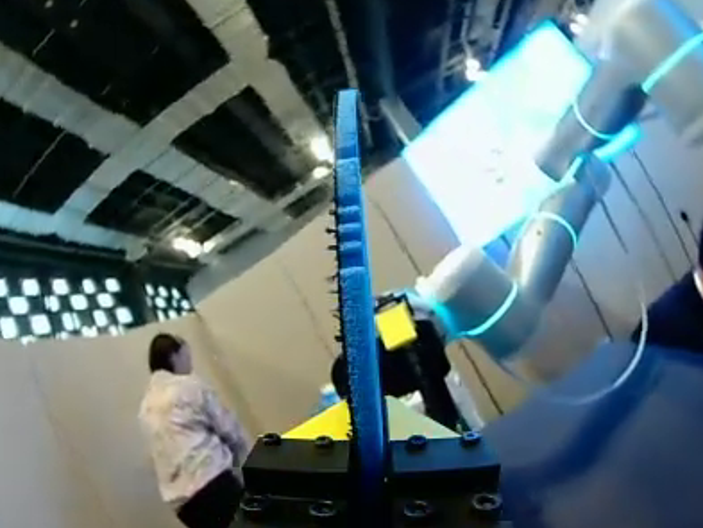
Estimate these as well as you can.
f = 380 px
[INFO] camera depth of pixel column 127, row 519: 4 feet
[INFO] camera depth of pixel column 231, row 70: 14 feet
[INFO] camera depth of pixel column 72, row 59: 9 feet
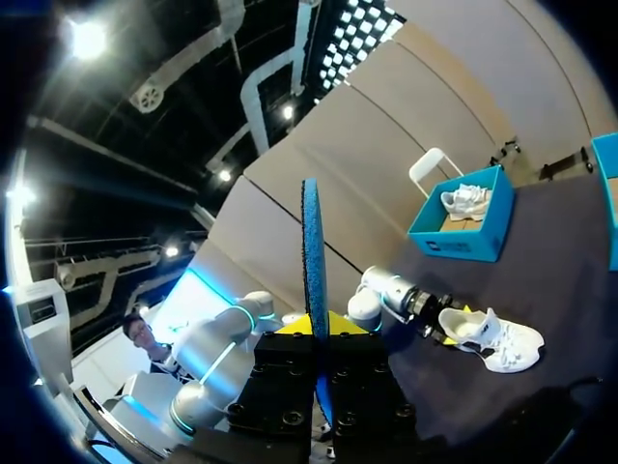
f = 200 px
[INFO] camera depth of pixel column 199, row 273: 6 feet
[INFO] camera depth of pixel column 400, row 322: 2 feet
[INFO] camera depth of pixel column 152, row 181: 10 feet
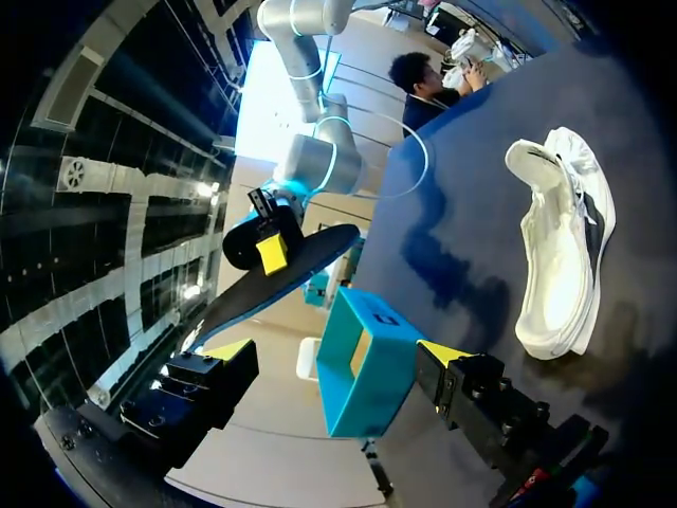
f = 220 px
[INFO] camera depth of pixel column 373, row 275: 3 feet
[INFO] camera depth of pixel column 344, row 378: 2 feet
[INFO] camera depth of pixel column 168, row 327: 16 feet
